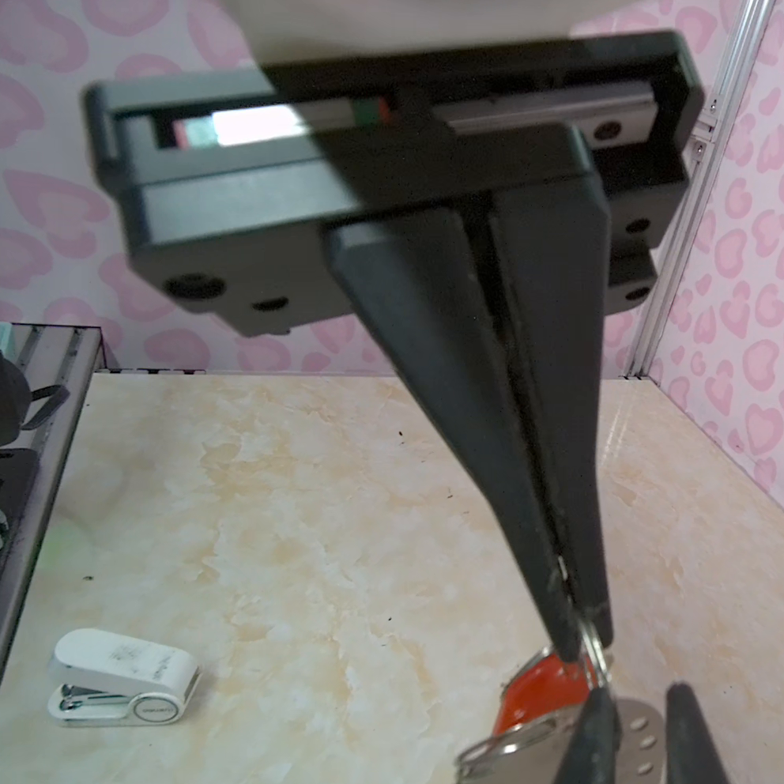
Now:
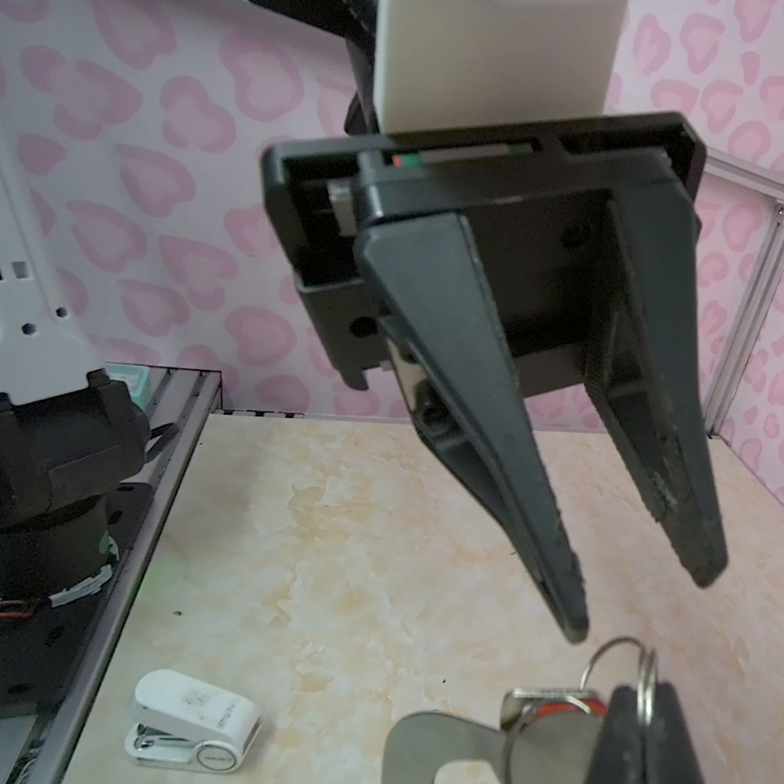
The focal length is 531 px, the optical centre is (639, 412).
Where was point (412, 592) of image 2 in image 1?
[348, 539]
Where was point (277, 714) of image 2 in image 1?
[216, 664]
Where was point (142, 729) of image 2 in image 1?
[68, 689]
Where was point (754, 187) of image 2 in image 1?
hidden
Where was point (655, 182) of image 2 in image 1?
moved
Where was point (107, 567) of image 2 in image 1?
out of view
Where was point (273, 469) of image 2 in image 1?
[178, 428]
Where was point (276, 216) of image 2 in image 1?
moved
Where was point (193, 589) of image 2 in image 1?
[102, 554]
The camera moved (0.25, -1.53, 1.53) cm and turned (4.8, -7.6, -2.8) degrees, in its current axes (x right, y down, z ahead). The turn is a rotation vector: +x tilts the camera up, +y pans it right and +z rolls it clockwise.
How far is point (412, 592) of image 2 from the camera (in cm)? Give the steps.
In image 1: (348, 539)
Lens distortion: small, but non-square pixels can throw off triangulation
Estimated depth: about 46.3 cm
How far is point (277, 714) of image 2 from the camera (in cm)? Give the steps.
In image 1: (216, 664)
Lens distortion: small, but non-square pixels can throw off triangulation
Estimated depth: about 34.9 cm
